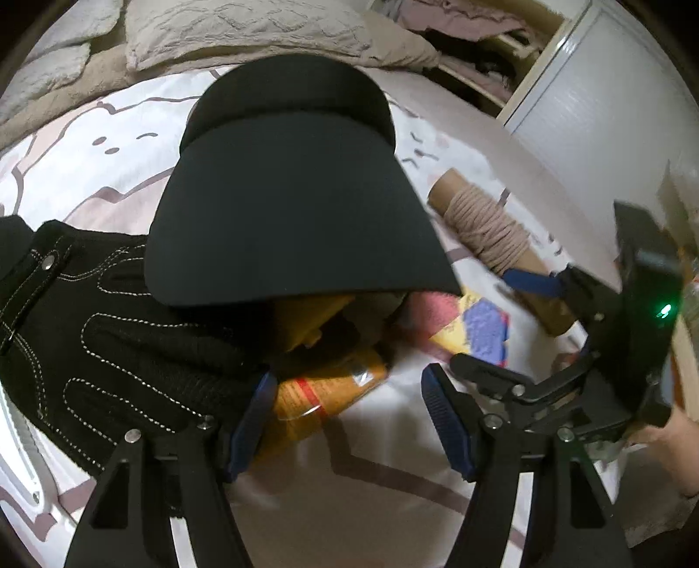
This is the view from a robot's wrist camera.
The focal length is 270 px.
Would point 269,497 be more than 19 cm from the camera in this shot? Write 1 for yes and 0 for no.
0
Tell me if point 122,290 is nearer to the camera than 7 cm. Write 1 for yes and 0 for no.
0
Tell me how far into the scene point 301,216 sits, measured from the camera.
7.8 cm
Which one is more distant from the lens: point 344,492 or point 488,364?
point 488,364
